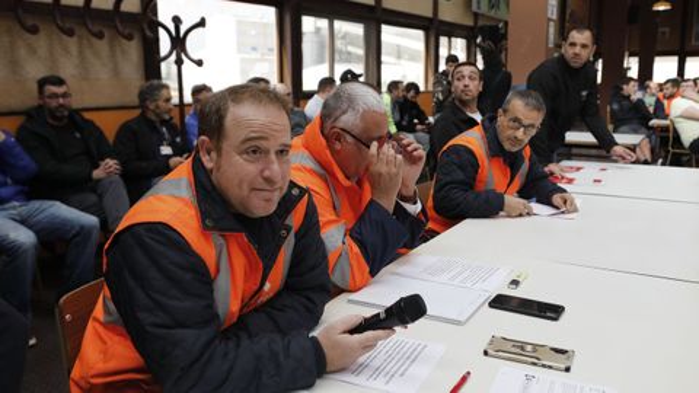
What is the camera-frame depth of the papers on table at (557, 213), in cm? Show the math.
Edges: (530, 205), (581, 205)
Physical size across the line of sight ≈ 21.7 cm
Apparent size = 581 - 530 = 51 px
Focal length ≈ 590 px
Distance = focal length × physical size / apparent size = 590 × 21.7 / 51 = 251.0 cm
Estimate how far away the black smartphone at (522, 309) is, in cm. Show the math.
Edges: (491, 299), (562, 314)
Physical size across the line of sight ≈ 17.6 cm
Apparent size = √((562 - 491)² + (314 - 299)²) = 73 px
Distance = focal length × physical size / apparent size = 590 × 17.6 / 73 = 142.2 cm
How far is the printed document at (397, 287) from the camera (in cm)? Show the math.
Edges: (348, 298), (491, 294)
Physical size across the line of sight ≈ 36.4 cm
Apparent size = √((491 - 348)² + (298 - 294)²) = 143 px
Distance = focal length × physical size / apparent size = 590 × 36.4 / 143 = 150.2 cm
